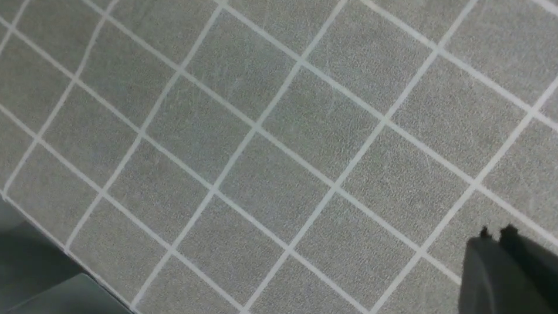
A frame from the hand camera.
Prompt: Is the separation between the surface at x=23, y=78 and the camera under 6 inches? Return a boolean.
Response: False

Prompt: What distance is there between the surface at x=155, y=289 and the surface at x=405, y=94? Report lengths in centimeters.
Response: 15.8 centimeters

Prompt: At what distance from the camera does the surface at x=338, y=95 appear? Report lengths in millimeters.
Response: 249 millimeters

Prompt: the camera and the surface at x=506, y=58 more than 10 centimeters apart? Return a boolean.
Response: True

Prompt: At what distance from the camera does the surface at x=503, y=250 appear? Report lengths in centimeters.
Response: 10.1 centimeters

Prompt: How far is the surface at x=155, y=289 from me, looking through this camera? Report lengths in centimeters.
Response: 27.5 centimeters

